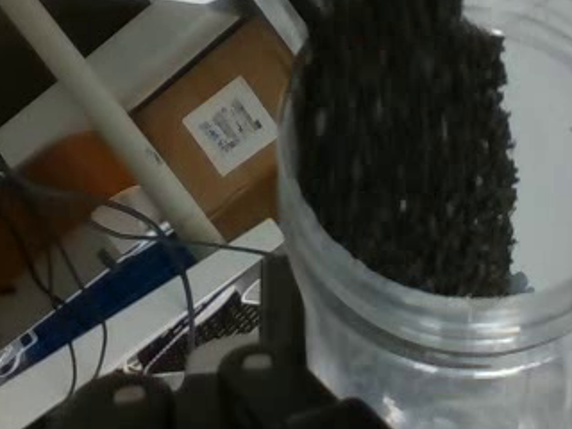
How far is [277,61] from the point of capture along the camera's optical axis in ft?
4.551

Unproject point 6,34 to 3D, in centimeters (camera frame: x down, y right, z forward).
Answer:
(-24.5, -38.0, 146.7)

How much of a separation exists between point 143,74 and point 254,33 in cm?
16.4

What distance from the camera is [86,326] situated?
1322mm

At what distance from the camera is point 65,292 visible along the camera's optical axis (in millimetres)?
1335

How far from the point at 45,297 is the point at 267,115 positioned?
36.2 cm

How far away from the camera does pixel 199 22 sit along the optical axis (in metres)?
1.289

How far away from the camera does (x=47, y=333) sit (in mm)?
1336

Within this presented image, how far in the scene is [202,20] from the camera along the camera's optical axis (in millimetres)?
1292

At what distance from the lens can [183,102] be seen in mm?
1431

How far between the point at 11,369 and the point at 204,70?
1.476 ft

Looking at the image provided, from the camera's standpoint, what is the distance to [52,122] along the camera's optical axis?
4.350 feet

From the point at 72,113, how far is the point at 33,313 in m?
0.252

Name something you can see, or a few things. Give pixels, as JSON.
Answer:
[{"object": "grains", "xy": [408, 147]}]

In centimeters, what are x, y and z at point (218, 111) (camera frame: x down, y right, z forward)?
(-13.6, -8.8, 142.0)
